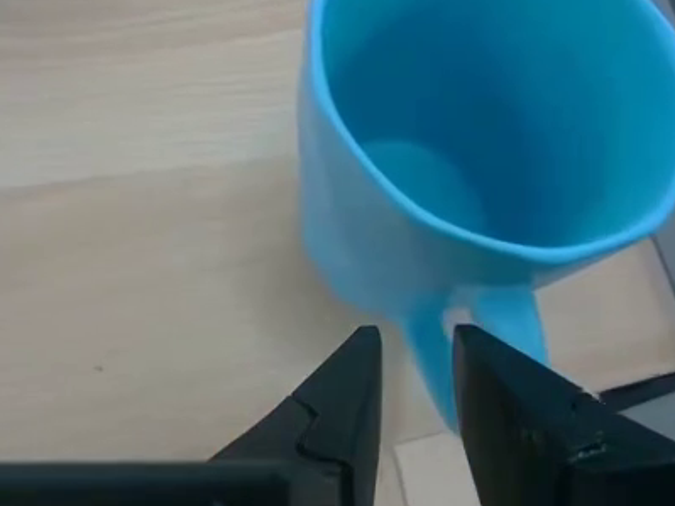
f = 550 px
camera to the spot at (489, 34) distance pls
A rough figure will do.
0.14 m
How far away from the viewer does the spot at (131, 269) sit? A rough figure will do.
0.18 m
the camera and the spot at (181, 241) less than 0.09 m apart? Write 1 for yes and 0 for no.
0
